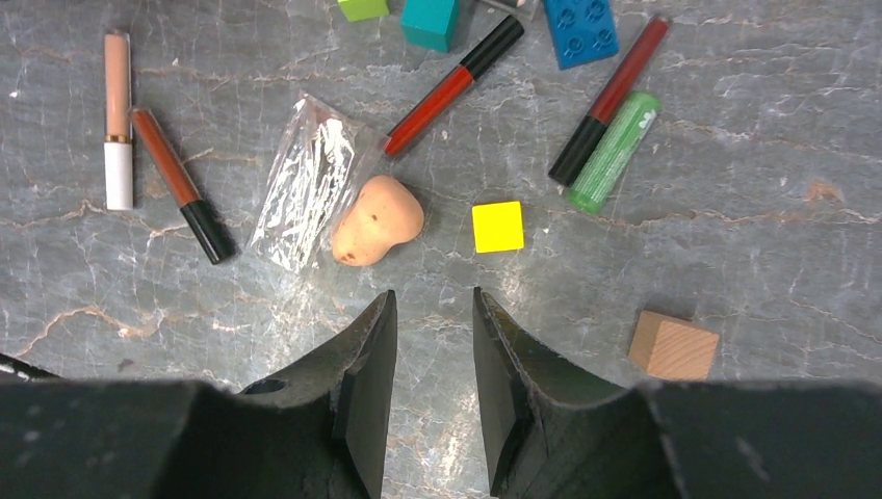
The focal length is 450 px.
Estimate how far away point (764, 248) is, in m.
0.25
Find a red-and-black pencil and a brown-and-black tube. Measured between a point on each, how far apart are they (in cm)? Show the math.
Red-and-black pencil: at (472, 67), depth ≈ 24.5 cm
Brown-and-black tube: at (197, 212), depth ≈ 26.1 cm
Gap in the image plane ≈ 17.8 cm
Depth gap = 26.1 - 24.5 = 1.6 cm
Straight-line distance = √(gap in the image plane² + depth gap²) = √(17.8² + 1.6²) = 17.9 cm
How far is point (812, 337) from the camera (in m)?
0.25
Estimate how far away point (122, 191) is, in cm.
26.5
